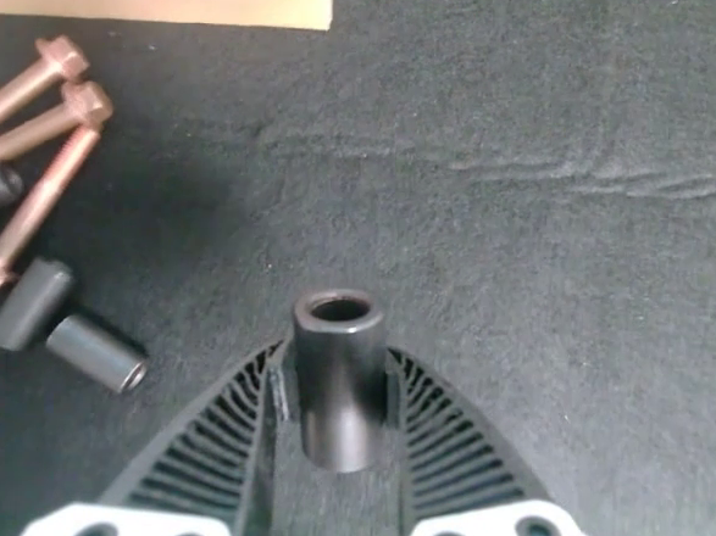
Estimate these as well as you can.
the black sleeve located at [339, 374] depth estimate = 118 millimetres.
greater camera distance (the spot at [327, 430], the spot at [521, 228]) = The spot at [521, 228].
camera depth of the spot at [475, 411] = 105 millimetres.
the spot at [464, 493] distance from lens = 86 millimetres.
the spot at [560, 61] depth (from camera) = 239 millimetres.
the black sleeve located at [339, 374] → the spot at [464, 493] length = 41 millimetres.
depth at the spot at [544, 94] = 237 millimetres.
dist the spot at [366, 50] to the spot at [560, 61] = 84 millimetres.
